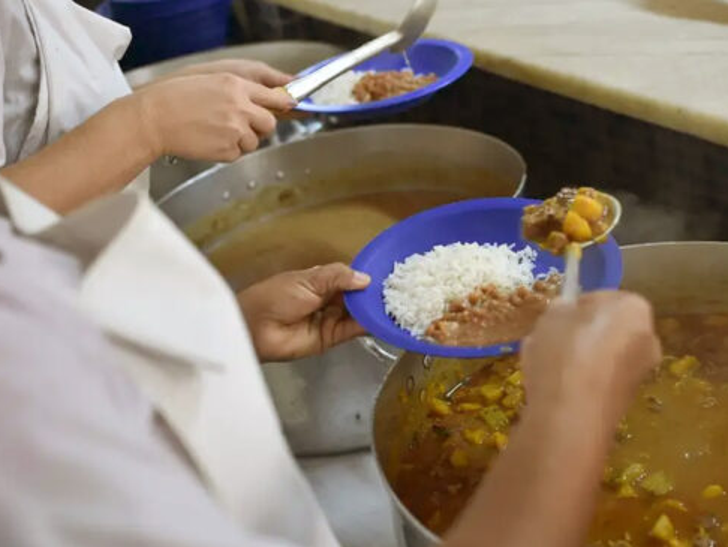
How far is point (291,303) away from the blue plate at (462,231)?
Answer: Straight line: 0.17m.
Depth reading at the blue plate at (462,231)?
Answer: Roughly 1.23m.
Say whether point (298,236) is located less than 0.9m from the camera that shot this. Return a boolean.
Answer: False
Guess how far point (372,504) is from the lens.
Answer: About 1.30m from the camera.
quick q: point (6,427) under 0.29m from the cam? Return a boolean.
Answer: False
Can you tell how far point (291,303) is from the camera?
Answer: About 1.13m.
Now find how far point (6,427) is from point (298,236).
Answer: Best guess: 0.79m.
